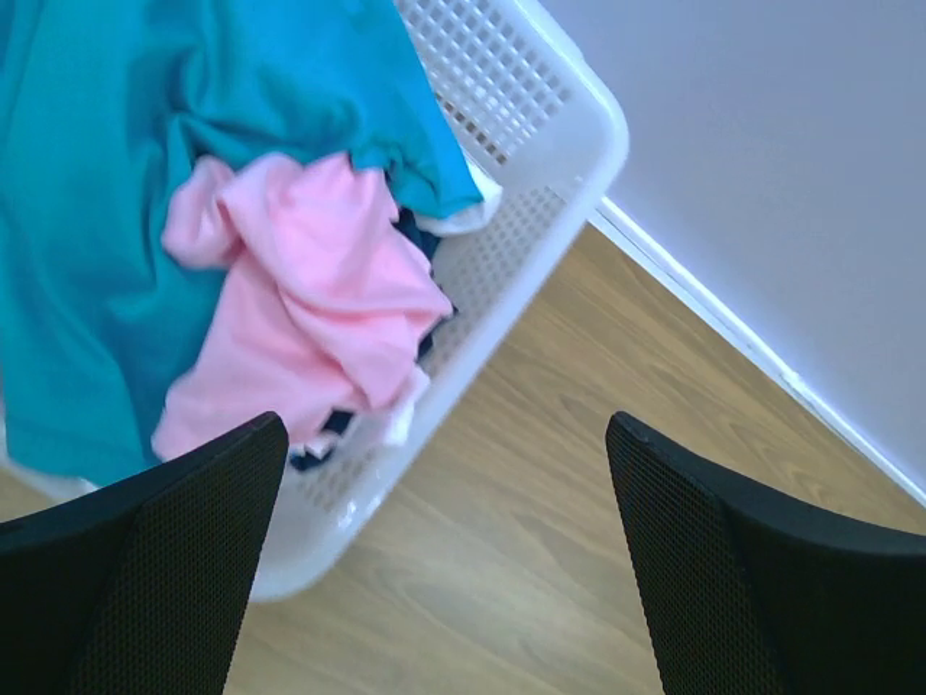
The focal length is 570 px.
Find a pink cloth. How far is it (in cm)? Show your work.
Pixel: (329, 303)
Edges: (301, 440), (306, 167)
Apparent size = √((306 − 301)² + (440 − 167)²) = 273 px
True size ≈ 11.4 cm
Depth = focal length × true size ÷ apparent size = 570 × 11.4 ÷ 273 = 23.8 cm
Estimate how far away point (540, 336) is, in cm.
42.9
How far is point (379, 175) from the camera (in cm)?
24.3
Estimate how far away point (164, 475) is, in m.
0.100
